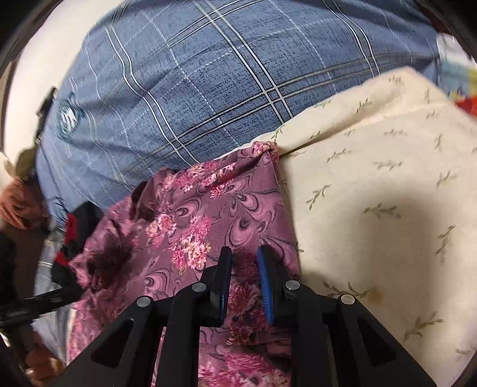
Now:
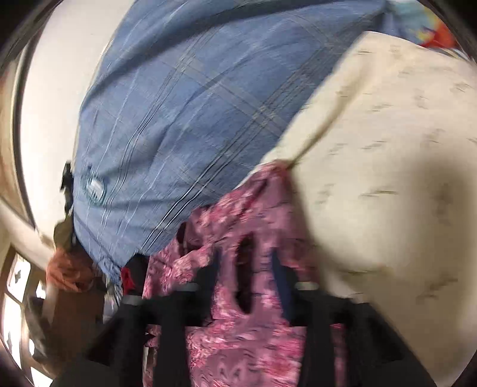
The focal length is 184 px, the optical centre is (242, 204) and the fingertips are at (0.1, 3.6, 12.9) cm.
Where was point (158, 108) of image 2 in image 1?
[168, 49]
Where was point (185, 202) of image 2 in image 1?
[154, 159]
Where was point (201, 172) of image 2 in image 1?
[183, 130]
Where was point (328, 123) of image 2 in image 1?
[338, 128]
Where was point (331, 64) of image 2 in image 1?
[363, 77]
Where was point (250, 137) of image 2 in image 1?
[251, 111]
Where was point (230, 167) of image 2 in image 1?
[216, 135]
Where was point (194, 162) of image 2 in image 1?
[180, 118]
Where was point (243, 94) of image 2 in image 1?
[263, 66]
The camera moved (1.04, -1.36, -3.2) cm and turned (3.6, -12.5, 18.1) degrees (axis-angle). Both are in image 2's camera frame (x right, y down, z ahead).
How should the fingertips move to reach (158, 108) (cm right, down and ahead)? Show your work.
Match in image 1: (168, 49)
Lens distortion: too large to triangulate
Estimated depth: about 23.3 cm
Right of the camera: about -12.9 cm
Down from the camera: about -14.8 cm
Offset = (right, down, depth) - fingertips = (-12.9, -14.8, 23.3) - (0.1, 3.6, 12.9) = (-13.0, -18.4, 10.4) cm
Would the fingertips close on that exact spot? no
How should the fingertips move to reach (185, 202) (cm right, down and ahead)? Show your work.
Match in image 1: (154, 159)
Lens distortion: too large to triangulate
Estimated depth: about 32.3 cm
Right of the camera: about -10.3 cm
Down from the camera: about -0.3 cm
Offset = (right, down, depth) - fingertips = (-10.3, -0.3, 32.3) - (0.1, 3.6, 12.9) = (-10.4, -3.9, 19.4) cm
Would the fingertips close on that exact spot? no
